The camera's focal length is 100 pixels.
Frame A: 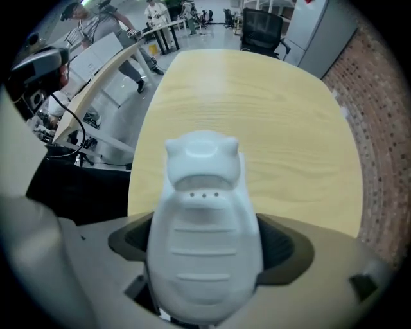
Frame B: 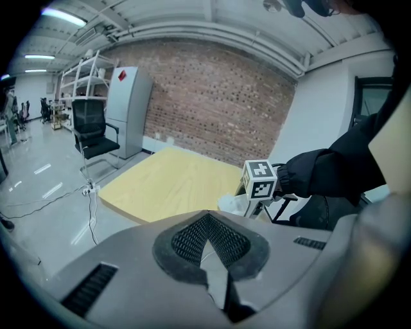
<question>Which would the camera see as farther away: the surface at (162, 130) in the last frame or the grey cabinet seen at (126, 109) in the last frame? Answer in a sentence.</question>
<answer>Given the surface at (162, 130) in the last frame and the grey cabinet seen at (126, 109) in the last frame, the farther one from the lens is the surface at (162, 130) in the last frame.</answer>
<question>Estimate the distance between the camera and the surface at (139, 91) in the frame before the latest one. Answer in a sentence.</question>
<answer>The estimated depth of the surface at (139, 91) in the frame before the latest one from the camera is 39.2 inches.</answer>
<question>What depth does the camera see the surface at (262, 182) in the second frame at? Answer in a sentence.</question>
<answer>From where the picture was taken, the surface at (262, 182) in the second frame is about 8.1 inches away.</answer>
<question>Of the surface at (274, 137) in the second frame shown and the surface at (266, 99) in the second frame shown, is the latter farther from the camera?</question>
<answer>No</answer>
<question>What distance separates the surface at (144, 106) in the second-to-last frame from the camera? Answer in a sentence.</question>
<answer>The camera is separated from the surface at (144, 106) in the second-to-last frame by 38.9 inches.</answer>
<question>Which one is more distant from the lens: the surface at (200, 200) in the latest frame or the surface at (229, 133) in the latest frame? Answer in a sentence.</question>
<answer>As for the surface at (200, 200) in the latest frame and the surface at (229, 133) in the latest frame, the farther away is the surface at (229, 133) in the latest frame.</answer>
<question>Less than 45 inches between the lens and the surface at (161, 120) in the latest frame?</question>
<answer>No</answer>
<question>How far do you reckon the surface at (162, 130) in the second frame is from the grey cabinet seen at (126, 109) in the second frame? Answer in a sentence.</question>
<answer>The Euclidean distance from the surface at (162, 130) in the second frame to the grey cabinet seen at (126, 109) in the second frame measures 30.0 inches.</answer>
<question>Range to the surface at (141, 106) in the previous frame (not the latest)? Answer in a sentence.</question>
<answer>The range from the camera to the surface at (141, 106) in the previous frame (not the latest) is 38.9 inches.</answer>
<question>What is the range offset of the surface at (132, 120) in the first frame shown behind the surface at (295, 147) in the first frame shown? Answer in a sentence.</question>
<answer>Taking the surface at (295, 147) in the first frame shown as the reference, the surface at (132, 120) in the first frame shown is farther away by 32.7 inches.</answer>
